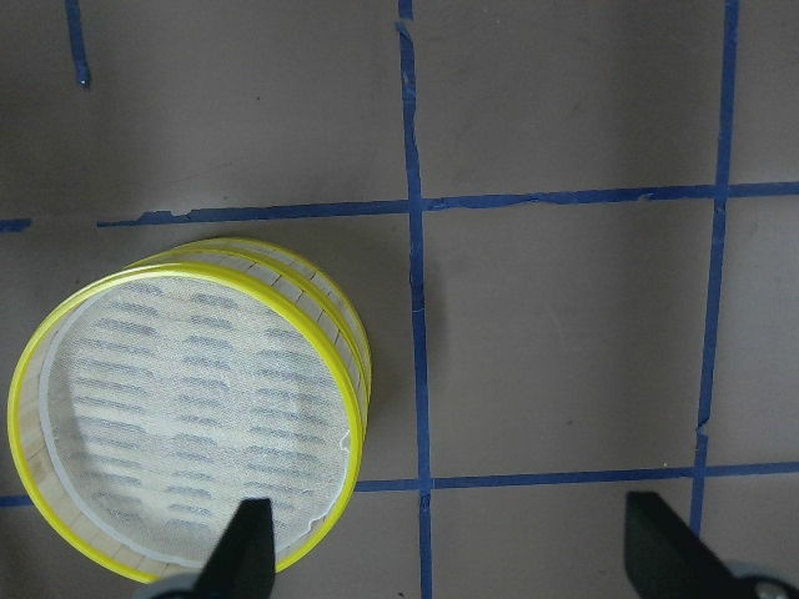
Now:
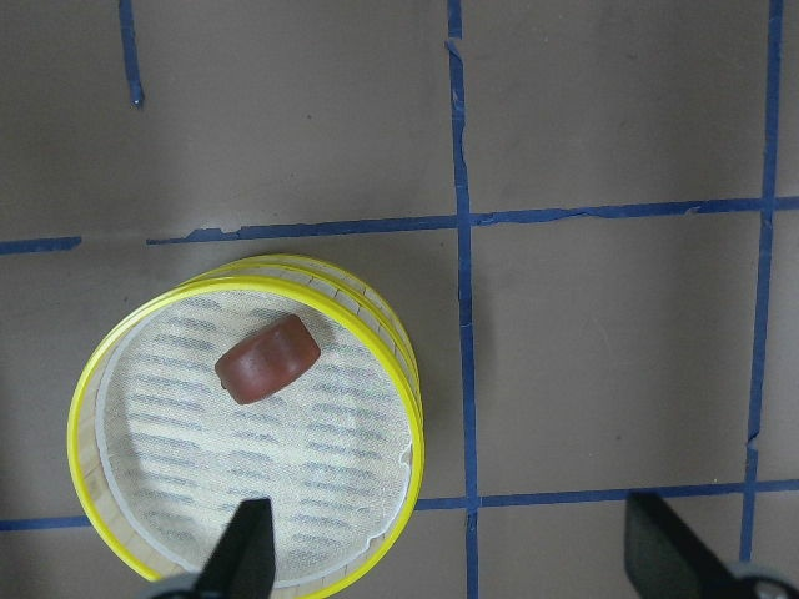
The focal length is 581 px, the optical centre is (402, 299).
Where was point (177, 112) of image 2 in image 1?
[124, 93]
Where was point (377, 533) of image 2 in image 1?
[319, 515]
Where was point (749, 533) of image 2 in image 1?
[698, 517]
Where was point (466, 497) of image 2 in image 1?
[419, 478]
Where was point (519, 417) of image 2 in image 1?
[471, 401]
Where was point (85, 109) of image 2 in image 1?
[31, 89]
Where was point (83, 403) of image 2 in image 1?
[23, 387]
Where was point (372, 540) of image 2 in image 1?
[314, 523]
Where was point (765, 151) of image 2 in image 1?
[720, 137]
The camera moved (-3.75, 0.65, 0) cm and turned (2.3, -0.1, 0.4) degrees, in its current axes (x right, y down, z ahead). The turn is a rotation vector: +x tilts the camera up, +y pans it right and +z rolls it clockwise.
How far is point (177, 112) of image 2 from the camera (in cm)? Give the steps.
Match in image 1: (124, 93)
Lens distortion: small
Corrected for the turn = (124, 93) rotated by (-2.3, 0.1, -0.4) degrees = (128, 121)
Disparity in x = 128 − 177 = -49 px
Pixels from centre = 128 − 402 = -274 px
Depth = (focal length × move right − pixels from centre × move ahead) / disparity = (581 × (-3.75) − (-274) × 0) / (-49) = (-2178.75 − 0) / (-49) = -2178.75 / (-49) = 44.5 cm
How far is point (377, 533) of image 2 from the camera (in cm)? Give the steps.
Match in image 1: (319, 515)
Lens distortion: small
Corrected for the turn = (319, 515) rotated by (-2.3, 0.1, -0.4) degrees = (320, 542)
Disparity in x = 320 − 377 = -57 px
Pixels from centre = 320 − 402 = -82 px
Depth = (focal length × move right − pixels from centre × move ahead) / disparity = (581 × (-3.75) − (-82) × 0) / (-57) = (-2178.75 − 0) / (-57) = -2178.75 / (-57) = 38.2 cm
